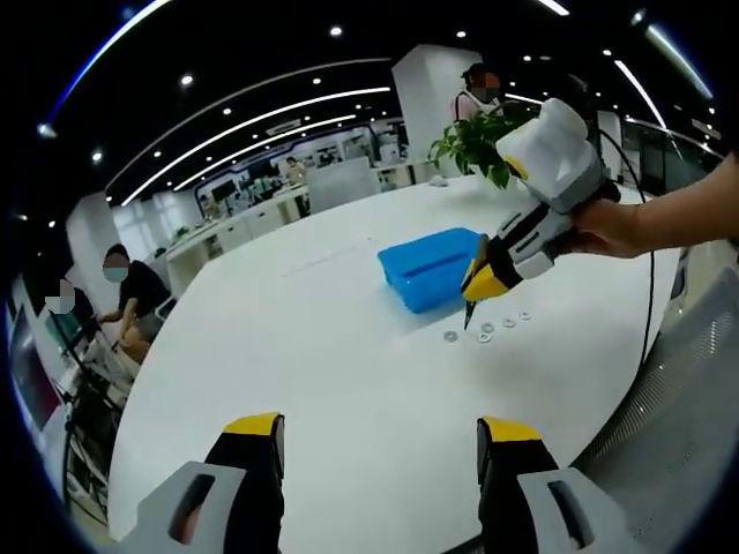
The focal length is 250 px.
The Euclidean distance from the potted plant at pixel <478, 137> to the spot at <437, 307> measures 55 centimetres.
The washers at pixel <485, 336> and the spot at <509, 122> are 64 centimetres apart.
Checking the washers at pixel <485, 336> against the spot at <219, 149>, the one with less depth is the washers at pixel <485, 336>.
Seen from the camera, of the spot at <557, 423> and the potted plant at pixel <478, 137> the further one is the potted plant at pixel <478, 137>.
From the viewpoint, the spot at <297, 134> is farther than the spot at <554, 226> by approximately 370 centimetres.
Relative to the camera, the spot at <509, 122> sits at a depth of 49 centimetres.
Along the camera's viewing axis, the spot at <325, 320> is 37 centimetres out.
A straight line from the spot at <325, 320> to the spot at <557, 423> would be 33 centimetres long.
